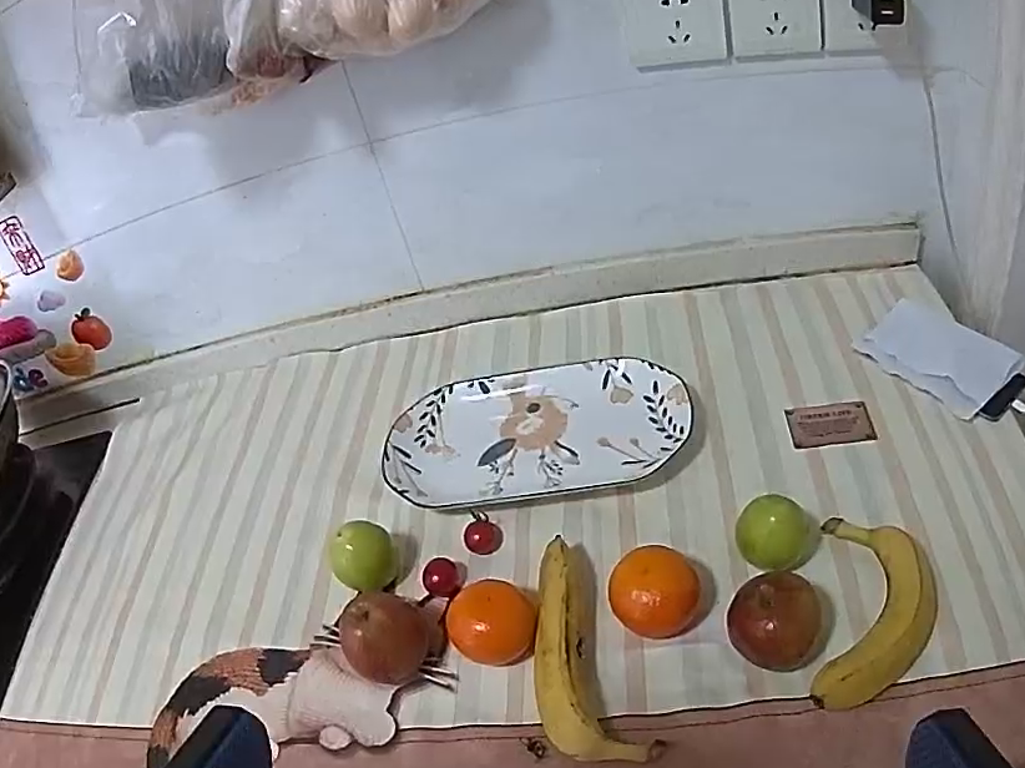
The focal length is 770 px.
estimated width of the brown fruit at pixel column 774, row 617 (centimetres)	6.5
the banana at pixel column 851, row 680 or the small card at pixel column 843, row 420 in front	banana
real length of the oval white plate (centimetres)	28.2
